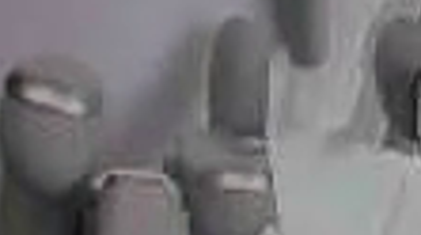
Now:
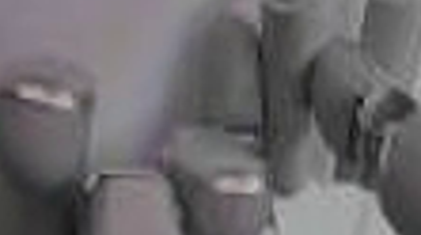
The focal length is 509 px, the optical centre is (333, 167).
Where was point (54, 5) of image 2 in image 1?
out of view
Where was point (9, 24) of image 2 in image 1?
out of view
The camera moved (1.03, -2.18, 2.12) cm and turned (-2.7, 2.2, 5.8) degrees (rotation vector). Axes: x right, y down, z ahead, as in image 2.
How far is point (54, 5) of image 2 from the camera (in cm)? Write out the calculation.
Match in image 1: out of view, so can't triangulate
Estimated depth ≈ 9.3 cm
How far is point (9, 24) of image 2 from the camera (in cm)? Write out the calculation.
Match in image 1: out of view, so can't triangulate
Estimated depth ≈ 8.6 cm
